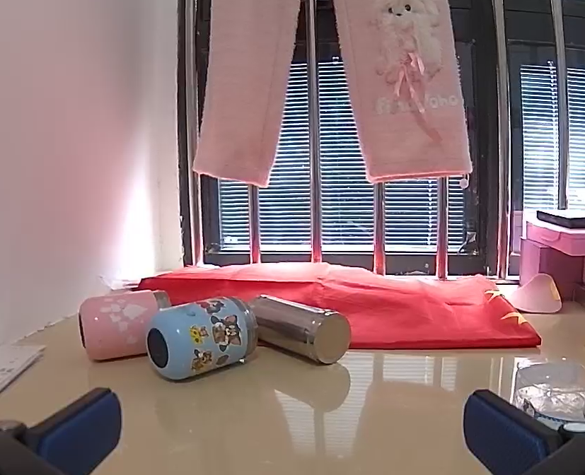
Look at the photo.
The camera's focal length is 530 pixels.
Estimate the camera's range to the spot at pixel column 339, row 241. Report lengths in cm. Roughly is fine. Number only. 114
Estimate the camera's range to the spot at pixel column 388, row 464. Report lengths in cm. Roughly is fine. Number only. 39
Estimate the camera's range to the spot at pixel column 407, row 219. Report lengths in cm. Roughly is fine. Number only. 113
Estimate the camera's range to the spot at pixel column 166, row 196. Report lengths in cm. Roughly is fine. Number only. 124
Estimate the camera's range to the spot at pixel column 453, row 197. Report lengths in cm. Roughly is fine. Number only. 112
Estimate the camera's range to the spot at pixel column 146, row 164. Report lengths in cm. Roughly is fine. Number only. 120
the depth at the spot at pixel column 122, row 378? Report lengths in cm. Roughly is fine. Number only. 58
